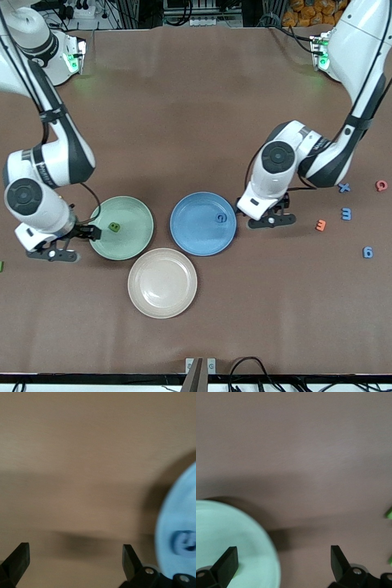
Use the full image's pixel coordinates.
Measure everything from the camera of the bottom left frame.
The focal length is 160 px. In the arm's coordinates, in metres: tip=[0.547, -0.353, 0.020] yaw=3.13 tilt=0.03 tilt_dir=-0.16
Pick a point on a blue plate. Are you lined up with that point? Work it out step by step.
Blue plate: pixel (193, 510)
Going straight down, the gripper lands at: (78, 541)
Gap right in the picture: about 0.132 m
Gap up in the picture: about 0.038 m
Picture right, in the arm's axes = (cos(yaw), sin(yaw)) = (cos(3.13), sin(3.13)) = (-1.000, 0.012)
Picture up, in the arm's axes = (-sin(yaw), cos(yaw)) = (-0.012, -1.000)
Move = gap right * picture right + gap up * picture up = 0.132 * (-1.000, 0.012) + 0.038 * (-0.012, -1.000) = (-0.132, -0.036) m
Goal = tip + move = (0.547, -0.353) + (-0.132, -0.036) = (0.415, -0.389) m
Length of the move = sqrt((-0.132)^2 + (-0.036)^2) = 0.137 m
Lined up (within 0.02 m)? 0.137 >= 0.02, so no
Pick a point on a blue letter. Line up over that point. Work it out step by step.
Blue letter: pixel (187, 542)
Going straight down, the gripper lands at: (78, 541)
Gap right in the picture: about 0.122 m
Gap up in the picture: about 0.002 m
Picture right, in the arm's axes = (cos(yaw), sin(yaw)) = (cos(3.13), sin(3.13)) = (-1.000, 0.012)
Picture up, in the arm's axes = (-sin(yaw), cos(yaw)) = (-0.012, -1.000)
Move = gap right * picture right + gap up * picture up = 0.122 * (-1.000, 0.012) + 0.002 * (-0.012, -1.000) = (-0.122, -0.001) m
Goal = tip + move = (0.547, -0.353) + (-0.122, -0.001) = (0.425, -0.354) m
Length of the move = sqrt((-0.122)^2 + (-0.001)^2) = 0.122 m
Lined up to begin with (within 0.02 m)? 0.122 >= 0.02, so no
